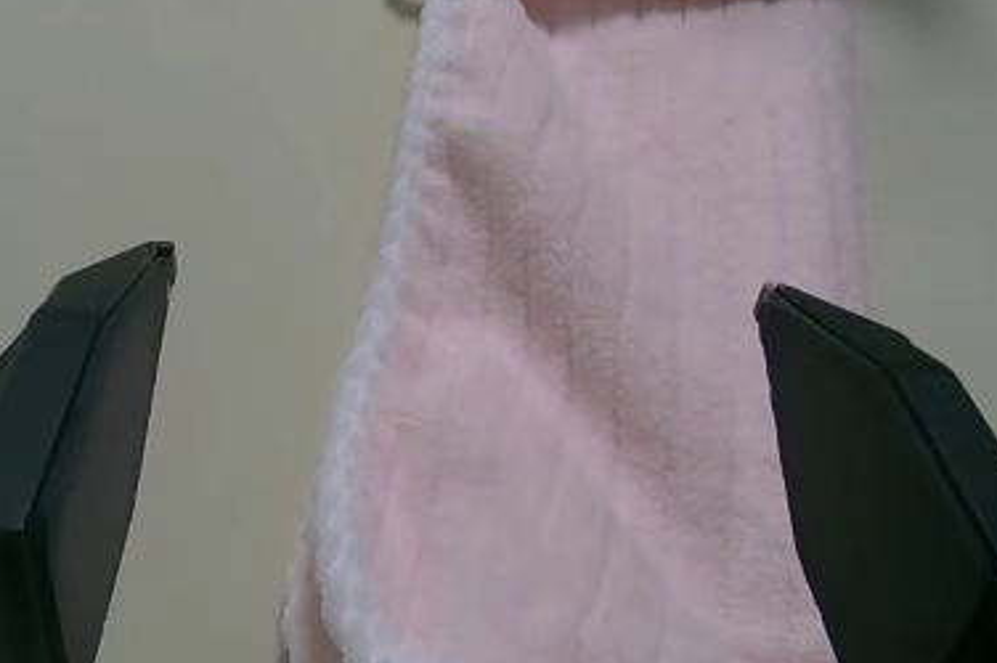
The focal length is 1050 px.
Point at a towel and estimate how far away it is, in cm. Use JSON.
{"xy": [547, 534], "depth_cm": 20.2}
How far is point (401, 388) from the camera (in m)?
0.228
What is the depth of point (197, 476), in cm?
23.7
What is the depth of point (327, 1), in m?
0.354
